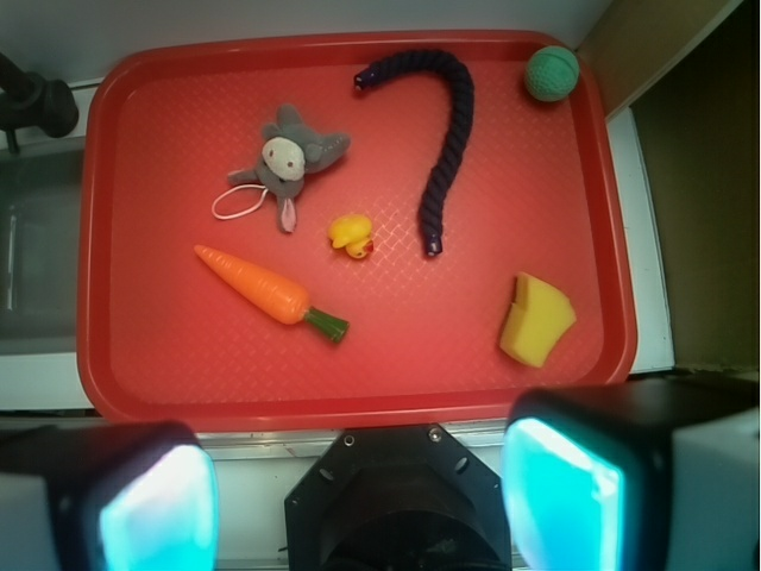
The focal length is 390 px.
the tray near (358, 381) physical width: 39 centimeters
